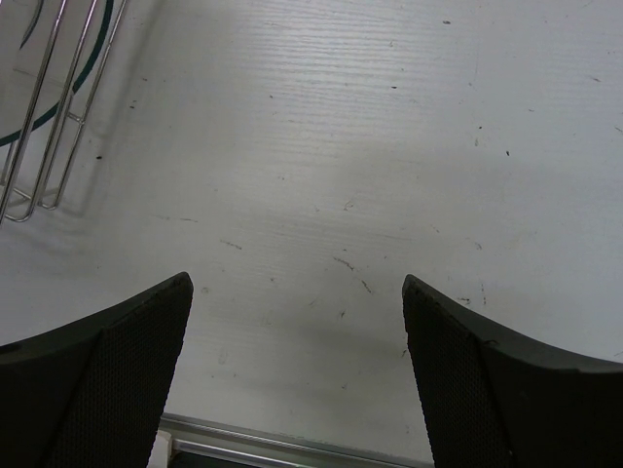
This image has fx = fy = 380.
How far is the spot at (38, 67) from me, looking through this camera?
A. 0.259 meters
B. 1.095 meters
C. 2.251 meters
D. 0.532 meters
A.
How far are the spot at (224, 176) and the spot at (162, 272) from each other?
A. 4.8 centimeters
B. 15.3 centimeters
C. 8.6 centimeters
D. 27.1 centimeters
C.
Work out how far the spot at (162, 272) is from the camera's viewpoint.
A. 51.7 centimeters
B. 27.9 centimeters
B.
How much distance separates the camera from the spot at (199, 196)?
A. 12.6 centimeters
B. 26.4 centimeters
B.
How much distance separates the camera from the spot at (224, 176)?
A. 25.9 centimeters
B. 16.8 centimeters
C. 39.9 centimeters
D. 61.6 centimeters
A.
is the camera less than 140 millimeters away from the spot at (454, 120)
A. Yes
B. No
B.
